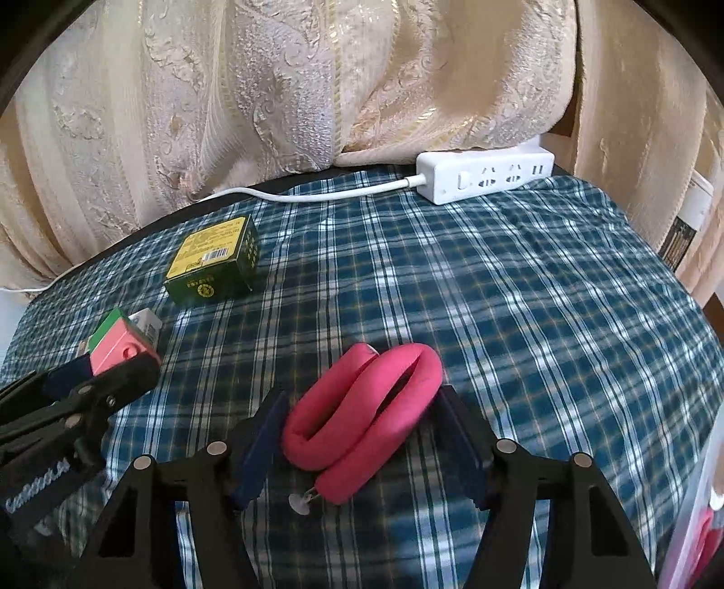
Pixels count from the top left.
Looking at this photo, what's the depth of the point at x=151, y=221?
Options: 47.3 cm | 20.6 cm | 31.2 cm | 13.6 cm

31.2 cm

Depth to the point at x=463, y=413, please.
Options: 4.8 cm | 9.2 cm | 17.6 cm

9.2 cm

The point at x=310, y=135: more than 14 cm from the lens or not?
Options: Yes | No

Yes

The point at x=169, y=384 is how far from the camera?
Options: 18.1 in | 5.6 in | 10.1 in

5.6 in

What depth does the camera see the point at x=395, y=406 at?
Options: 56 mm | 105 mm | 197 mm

105 mm

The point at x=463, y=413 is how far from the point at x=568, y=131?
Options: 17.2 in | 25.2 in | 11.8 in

17.2 in

